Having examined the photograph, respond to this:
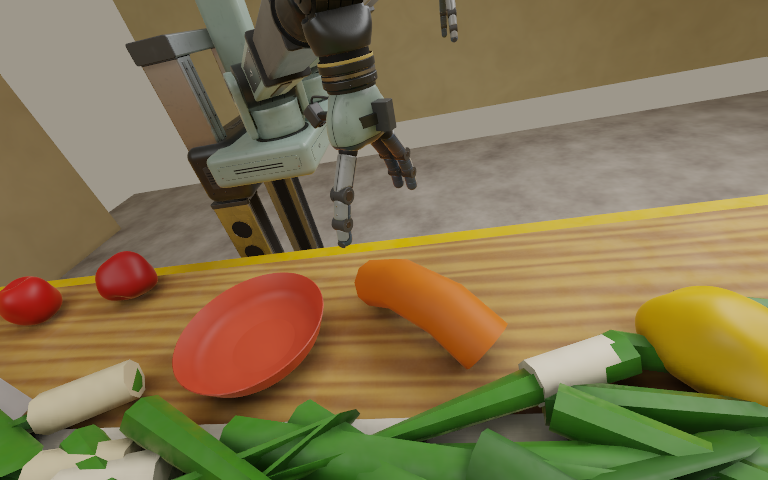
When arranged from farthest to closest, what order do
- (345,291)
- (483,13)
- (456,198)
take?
(483,13) → (456,198) → (345,291)

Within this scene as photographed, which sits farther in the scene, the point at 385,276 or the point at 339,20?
the point at 385,276

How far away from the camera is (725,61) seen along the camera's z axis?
3855 mm

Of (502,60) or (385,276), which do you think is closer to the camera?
(385,276)

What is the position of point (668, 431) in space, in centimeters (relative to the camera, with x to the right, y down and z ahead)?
(27.6, 18.6, 32.2)

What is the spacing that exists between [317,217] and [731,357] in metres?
2.605

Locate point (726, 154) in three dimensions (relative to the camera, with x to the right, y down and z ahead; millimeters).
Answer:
(2442, -610, 2361)

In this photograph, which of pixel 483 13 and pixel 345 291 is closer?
pixel 345 291

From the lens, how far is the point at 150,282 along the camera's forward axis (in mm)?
798

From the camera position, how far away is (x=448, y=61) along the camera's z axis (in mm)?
4025

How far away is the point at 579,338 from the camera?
504mm

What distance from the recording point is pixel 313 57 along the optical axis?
1.621 feet

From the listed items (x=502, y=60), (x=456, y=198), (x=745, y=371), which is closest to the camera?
(x=745, y=371)

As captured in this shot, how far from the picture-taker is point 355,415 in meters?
0.416

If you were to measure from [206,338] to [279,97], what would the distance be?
598 mm

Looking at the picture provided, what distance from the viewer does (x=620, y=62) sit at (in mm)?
3924

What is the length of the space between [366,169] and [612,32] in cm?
323.7

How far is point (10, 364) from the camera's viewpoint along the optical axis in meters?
0.706

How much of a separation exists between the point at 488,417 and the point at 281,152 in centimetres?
70.8

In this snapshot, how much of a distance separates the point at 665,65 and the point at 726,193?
2.877 meters

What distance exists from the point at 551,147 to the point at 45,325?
11.009 feet

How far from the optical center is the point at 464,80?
4138mm

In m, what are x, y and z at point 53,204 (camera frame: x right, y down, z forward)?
(-2.781, -0.299, 2.787)
